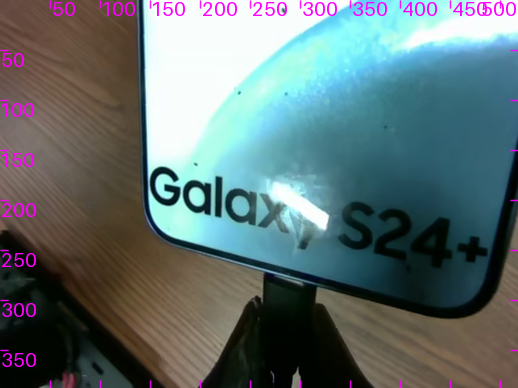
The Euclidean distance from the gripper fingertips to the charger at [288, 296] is 0.8 in.
